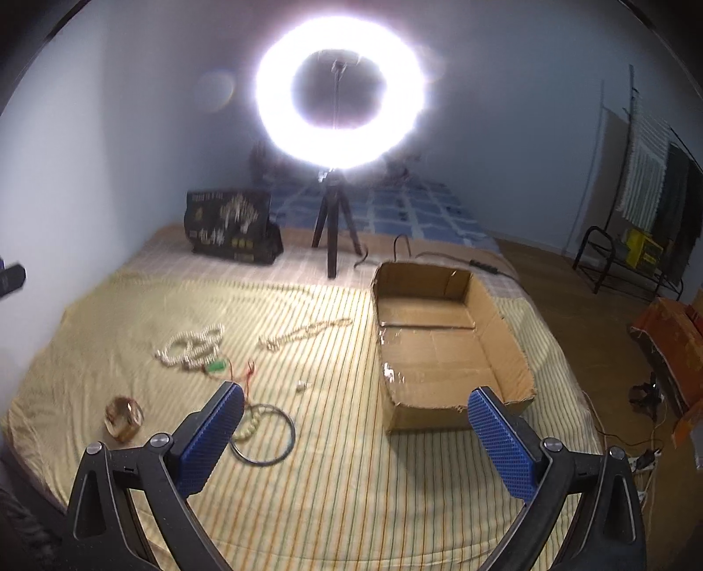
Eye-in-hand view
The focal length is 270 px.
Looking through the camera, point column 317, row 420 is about 27.2 centimeters away.
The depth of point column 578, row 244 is 159.2 centimeters.
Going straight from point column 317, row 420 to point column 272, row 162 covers 119.2 centimeters.
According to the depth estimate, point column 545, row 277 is 133.7 centimeters from the camera.
